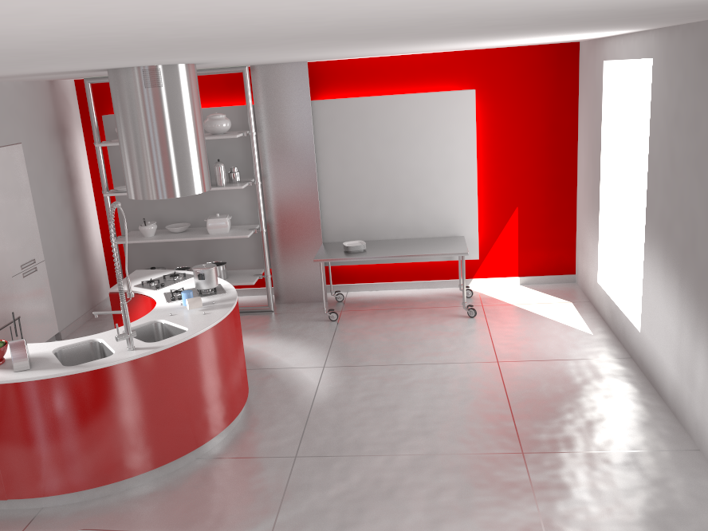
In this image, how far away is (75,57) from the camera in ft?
10.2

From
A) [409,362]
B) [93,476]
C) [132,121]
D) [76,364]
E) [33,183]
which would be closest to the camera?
[93,476]

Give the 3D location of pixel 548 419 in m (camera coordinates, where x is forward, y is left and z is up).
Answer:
(4.99, -1.37, -1.09)

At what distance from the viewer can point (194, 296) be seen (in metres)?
5.45

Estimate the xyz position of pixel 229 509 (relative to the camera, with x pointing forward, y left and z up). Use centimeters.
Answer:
(421, 75, -146)

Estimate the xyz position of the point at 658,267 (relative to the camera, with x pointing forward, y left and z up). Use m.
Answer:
(5.15, -2.21, -0.02)

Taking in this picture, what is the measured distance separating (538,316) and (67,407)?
4.56m

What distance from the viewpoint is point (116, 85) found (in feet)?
16.8

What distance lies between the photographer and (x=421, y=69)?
7.56 metres

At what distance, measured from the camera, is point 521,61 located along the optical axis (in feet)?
24.5

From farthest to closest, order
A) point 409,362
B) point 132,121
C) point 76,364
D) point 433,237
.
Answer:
point 433,237, point 409,362, point 132,121, point 76,364

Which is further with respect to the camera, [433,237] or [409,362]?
[433,237]

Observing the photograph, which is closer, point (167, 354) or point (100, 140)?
point (167, 354)

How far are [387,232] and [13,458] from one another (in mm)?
4545

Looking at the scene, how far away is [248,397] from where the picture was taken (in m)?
5.69

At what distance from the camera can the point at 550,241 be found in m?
7.93

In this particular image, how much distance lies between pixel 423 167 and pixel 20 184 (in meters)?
4.01

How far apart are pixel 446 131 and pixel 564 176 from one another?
1432 millimetres

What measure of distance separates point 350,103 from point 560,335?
3.17 meters

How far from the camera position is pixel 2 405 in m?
4.13

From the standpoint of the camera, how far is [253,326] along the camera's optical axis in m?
7.34

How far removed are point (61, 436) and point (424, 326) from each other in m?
3.71
